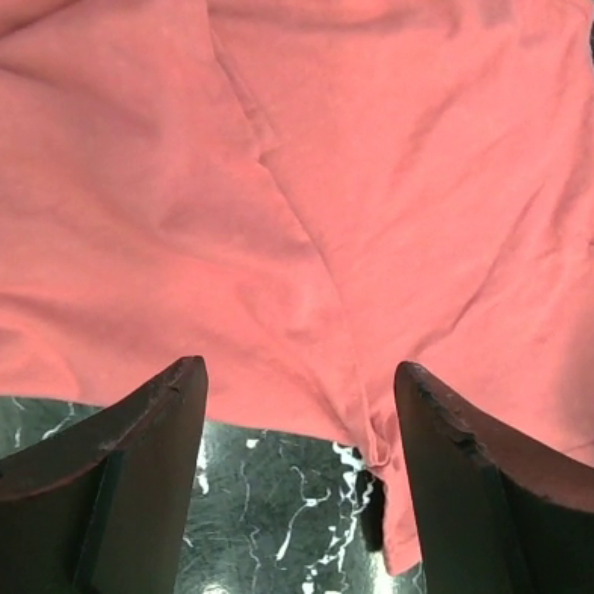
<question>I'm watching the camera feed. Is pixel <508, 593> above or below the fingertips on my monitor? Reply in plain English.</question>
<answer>In the frame, pixel <508, 593> is below the fingertips.</answer>
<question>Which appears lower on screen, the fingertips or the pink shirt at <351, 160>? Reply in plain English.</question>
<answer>In the photo, the fingertips appear lower than the pink shirt at <351, 160>.</answer>
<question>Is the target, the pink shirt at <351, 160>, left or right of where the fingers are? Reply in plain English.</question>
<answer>For the pink shirt at <351, 160>, it's right.</answer>
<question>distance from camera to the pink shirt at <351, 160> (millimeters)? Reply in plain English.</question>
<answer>Around 305mm.</answer>
